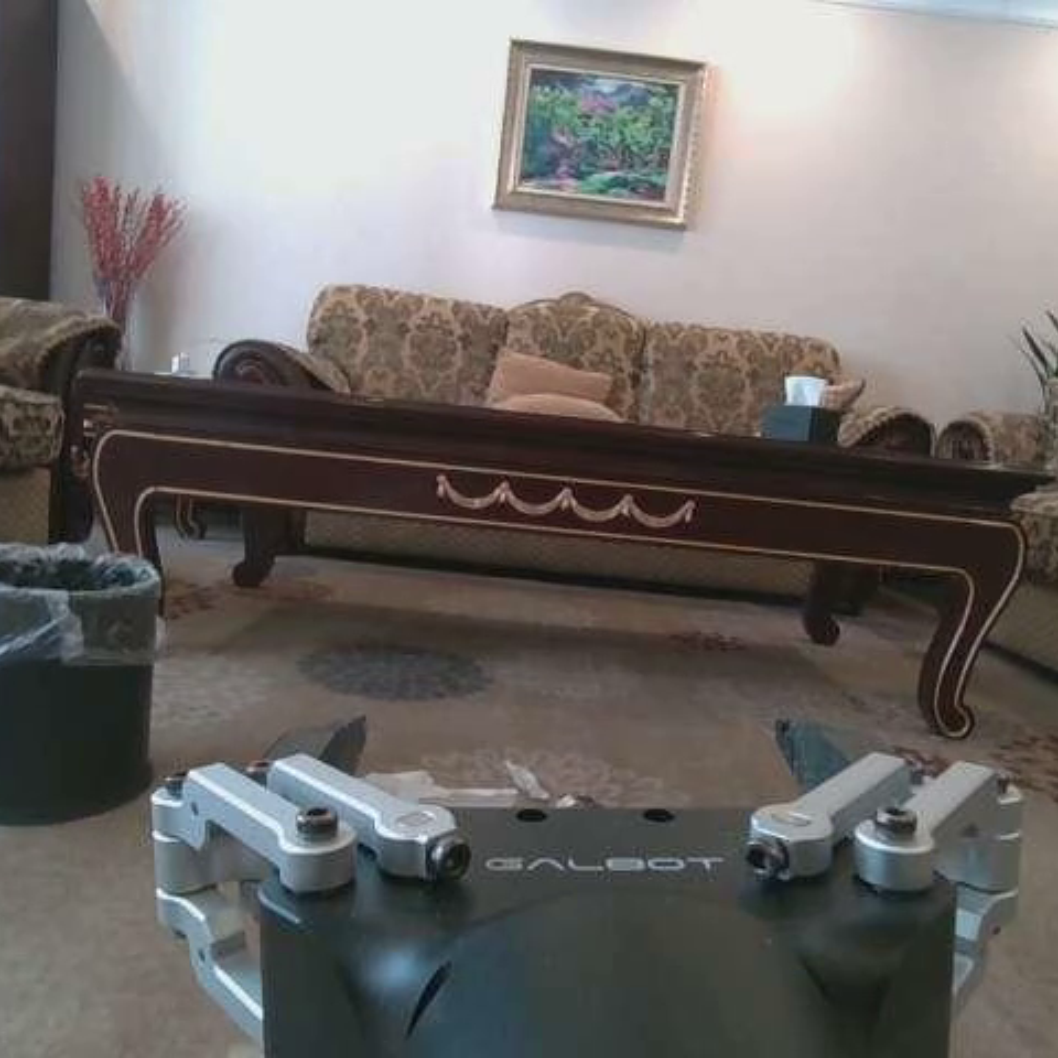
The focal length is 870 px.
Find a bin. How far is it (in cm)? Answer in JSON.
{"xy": [49, 629], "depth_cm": 92.3}
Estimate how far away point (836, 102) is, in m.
3.526
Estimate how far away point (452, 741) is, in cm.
133.8
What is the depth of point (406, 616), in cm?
213.8
